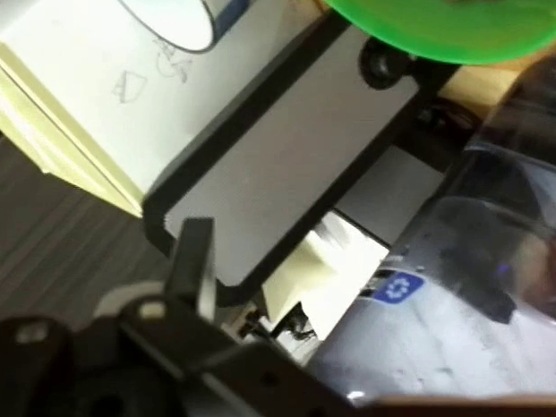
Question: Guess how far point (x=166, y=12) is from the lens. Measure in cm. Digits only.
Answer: 27.8

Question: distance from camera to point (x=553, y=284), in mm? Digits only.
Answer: 222

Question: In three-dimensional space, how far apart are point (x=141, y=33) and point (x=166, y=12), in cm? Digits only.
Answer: 3.4

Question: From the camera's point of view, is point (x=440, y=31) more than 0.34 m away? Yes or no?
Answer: no

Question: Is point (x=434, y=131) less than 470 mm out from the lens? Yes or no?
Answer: yes

